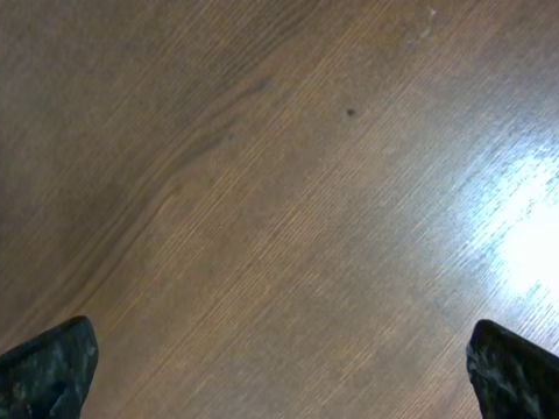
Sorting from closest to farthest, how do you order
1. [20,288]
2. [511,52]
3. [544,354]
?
1. [544,354]
2. [511,52]
3. [20,288]

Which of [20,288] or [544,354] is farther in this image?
[20,288]

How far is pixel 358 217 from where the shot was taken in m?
0.27

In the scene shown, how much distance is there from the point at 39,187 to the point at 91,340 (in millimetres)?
226

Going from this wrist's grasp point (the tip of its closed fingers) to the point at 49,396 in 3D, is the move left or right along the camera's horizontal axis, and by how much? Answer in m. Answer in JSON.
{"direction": "left", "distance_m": 0.050}

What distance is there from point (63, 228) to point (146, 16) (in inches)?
6.42

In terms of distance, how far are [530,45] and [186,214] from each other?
26.6cm

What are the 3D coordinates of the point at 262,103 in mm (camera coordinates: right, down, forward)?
(-12, -75, 265)

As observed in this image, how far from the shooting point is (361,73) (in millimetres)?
261

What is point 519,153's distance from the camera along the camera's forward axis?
262mm

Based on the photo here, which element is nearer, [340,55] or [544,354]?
[544,354]

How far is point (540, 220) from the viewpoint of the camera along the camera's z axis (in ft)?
0.87

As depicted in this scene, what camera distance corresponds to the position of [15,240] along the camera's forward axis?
276 mm

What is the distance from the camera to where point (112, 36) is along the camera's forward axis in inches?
10.46

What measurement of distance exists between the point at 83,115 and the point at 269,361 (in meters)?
0.22

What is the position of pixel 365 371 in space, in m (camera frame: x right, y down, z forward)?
(0.062, 0.118, 0.275)

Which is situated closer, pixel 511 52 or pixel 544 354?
pixel 544 354

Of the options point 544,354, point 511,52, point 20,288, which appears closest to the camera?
point 544,354

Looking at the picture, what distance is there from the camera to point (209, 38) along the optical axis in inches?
10.37

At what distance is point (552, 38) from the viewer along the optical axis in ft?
0.84

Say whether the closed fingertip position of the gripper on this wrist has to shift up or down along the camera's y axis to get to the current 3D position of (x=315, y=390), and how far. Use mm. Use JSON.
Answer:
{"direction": "down", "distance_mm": 98}

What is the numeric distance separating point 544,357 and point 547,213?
23.9cm

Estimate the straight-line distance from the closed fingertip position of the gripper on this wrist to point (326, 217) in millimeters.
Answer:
179

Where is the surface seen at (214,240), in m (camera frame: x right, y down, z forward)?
(-0.046, 0.022, 0.271)

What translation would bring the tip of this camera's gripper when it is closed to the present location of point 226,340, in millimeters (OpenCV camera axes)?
(-39, 61, 181)

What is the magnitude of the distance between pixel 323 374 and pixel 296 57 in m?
0.23

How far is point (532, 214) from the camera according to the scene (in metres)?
0.26
